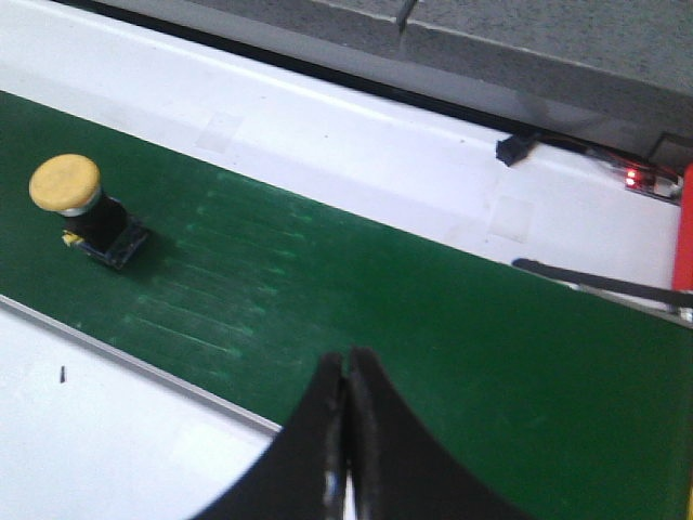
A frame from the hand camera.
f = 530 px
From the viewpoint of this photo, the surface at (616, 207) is 44.2cm away.
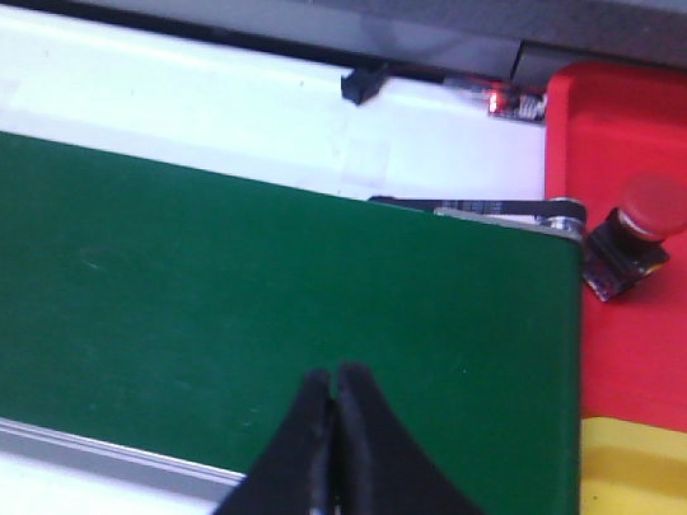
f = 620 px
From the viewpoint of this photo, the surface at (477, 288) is 30.5cm away.
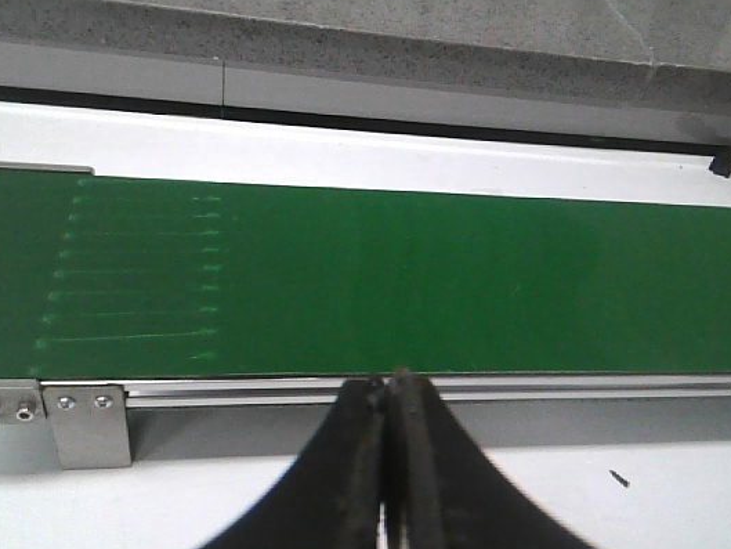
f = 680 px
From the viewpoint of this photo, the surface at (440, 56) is 56.2cm away.
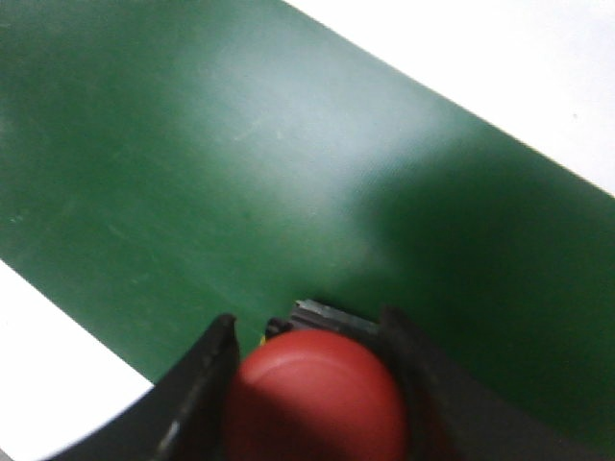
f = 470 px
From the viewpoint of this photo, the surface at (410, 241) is 15.9cm away.
